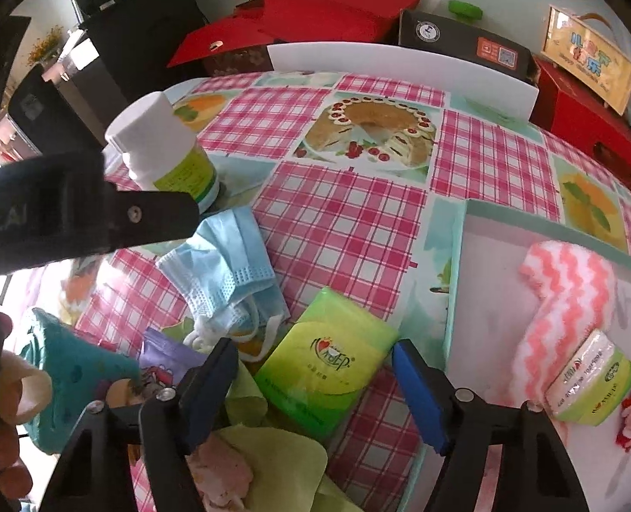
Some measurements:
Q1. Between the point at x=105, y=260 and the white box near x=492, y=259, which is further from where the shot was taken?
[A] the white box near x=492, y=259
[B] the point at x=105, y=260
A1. [B]

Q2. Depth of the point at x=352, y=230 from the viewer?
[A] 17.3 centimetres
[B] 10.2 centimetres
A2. [A]

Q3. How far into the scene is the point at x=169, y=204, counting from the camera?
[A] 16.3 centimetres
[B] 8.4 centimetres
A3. [B]

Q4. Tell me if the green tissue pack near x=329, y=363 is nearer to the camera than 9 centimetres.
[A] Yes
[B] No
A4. [B]

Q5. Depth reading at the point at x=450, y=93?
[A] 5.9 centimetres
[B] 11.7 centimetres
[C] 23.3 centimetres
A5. [C]

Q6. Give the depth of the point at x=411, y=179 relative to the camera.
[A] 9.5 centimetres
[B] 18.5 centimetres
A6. [B]

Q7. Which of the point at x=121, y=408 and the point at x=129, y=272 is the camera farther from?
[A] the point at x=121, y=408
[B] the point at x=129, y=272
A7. [B]

